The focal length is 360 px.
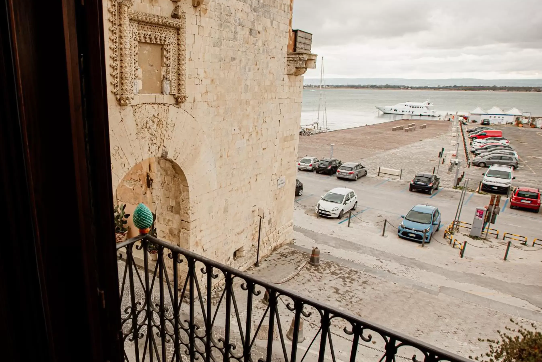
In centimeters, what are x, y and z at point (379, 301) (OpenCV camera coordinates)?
(278, 307, 924)

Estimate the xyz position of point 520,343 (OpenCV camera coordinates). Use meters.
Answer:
(2.44, 1.58, 3.55)

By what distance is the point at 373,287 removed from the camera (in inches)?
391

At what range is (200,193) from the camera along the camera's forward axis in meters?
8.04

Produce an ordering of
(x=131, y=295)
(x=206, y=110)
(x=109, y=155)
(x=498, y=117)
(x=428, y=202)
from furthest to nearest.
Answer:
(x=498, y=117) → (x=428, y=202) → (x=206, y=110) → (x=131, y=295) → (x=109, y=155)

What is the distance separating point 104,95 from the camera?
5.11 feet

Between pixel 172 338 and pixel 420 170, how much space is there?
25382mm

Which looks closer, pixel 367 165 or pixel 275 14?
pixel 275 14

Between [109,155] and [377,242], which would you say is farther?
[377,242]

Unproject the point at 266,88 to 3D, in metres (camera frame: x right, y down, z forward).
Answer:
(-0.11, -2.51, 9.81)

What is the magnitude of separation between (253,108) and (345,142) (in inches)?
1206

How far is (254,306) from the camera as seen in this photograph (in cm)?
843

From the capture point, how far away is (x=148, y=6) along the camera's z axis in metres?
5.94

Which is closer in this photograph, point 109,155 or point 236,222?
point 109,155

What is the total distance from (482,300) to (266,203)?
643 cm

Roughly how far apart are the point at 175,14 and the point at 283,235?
303 inches

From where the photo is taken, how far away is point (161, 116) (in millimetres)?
6606

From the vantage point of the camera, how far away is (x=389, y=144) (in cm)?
3781

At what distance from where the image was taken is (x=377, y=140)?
41.2 m

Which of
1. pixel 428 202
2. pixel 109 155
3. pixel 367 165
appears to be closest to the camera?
pixel 109 155

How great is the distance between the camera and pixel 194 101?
7.33 meters

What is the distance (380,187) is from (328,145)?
15402 millimetres

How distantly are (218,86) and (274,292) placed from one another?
624cm
